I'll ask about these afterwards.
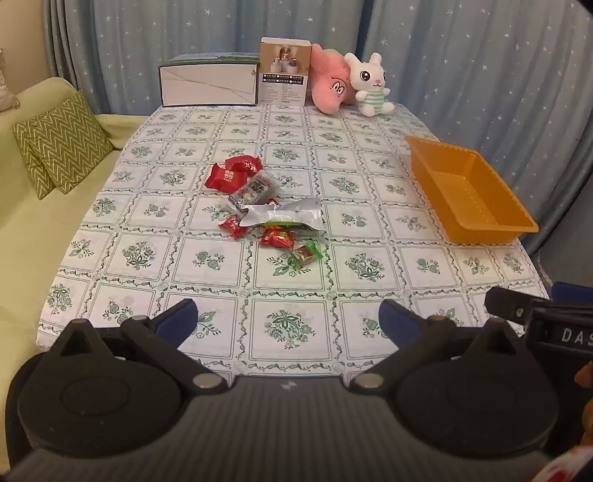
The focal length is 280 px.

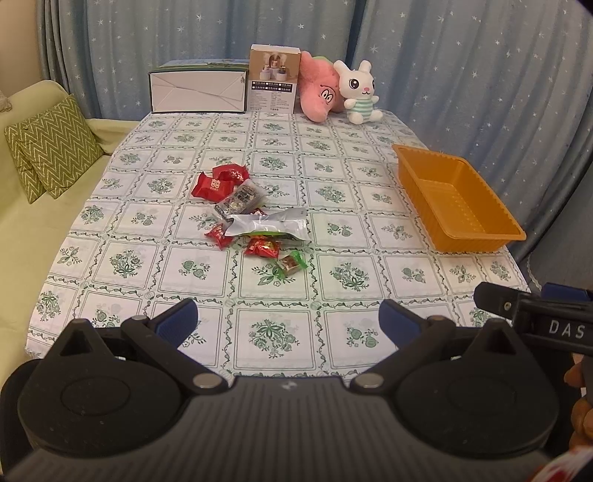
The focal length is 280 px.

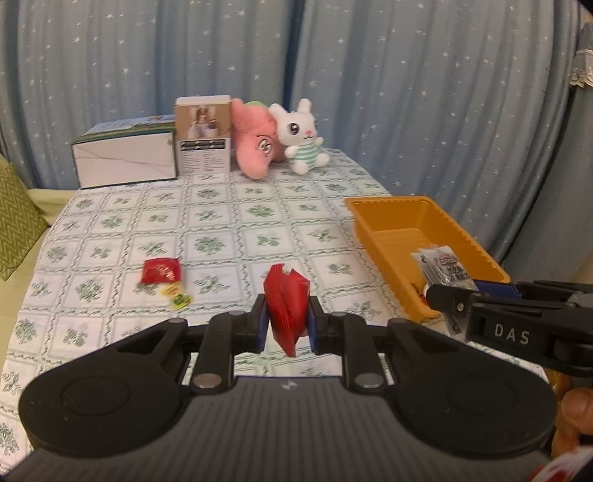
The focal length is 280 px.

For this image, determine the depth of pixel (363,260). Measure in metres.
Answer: Roughly 0.462 m from the viewpoint.
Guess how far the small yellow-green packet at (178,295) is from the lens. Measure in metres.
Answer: I'd estimate 0.351 m.
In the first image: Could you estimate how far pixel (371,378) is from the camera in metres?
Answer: About 0.060 m from the camera.
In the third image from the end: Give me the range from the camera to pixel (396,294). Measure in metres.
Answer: Roughly 0.328 m from the viewpoint.
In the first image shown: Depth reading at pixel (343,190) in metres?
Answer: Estimated at 0.464 m.
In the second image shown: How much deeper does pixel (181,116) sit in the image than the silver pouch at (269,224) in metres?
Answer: The gap is 0.294 m.
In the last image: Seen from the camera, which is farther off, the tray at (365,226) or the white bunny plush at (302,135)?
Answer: The farther one is the white bunny plush.
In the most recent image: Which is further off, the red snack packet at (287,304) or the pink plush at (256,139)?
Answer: That would be the pink plush.
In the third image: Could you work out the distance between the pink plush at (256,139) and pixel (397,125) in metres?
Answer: About 0.560 m, straight-line.
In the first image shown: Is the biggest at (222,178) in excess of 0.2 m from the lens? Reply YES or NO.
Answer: YES
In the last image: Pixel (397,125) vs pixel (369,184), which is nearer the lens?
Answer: Going with pixel (369,184).
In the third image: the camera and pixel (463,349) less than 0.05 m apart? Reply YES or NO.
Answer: NO
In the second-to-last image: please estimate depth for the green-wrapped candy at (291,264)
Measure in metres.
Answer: Its depth is about 0.347 m.
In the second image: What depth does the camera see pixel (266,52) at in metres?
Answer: The camera is 0.605 m from pixel (266,52).
